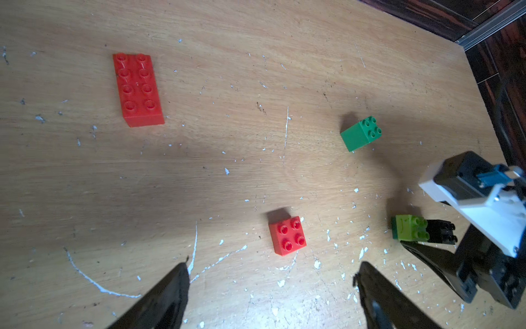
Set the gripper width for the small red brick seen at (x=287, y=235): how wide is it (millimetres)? It's about 36 millimetres across.
